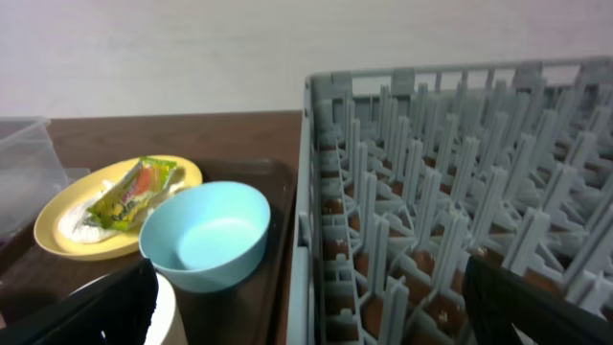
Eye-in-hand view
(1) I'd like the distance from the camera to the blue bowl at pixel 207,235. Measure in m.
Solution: around 0.327 m
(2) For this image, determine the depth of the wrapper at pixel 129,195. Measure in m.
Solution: around 0.352 m
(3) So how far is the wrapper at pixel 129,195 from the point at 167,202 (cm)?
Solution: around 7.6 cm
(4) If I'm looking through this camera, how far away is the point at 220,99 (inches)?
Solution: around 23.6 in
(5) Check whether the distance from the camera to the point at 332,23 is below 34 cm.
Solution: no
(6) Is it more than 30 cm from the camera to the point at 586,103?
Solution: yes
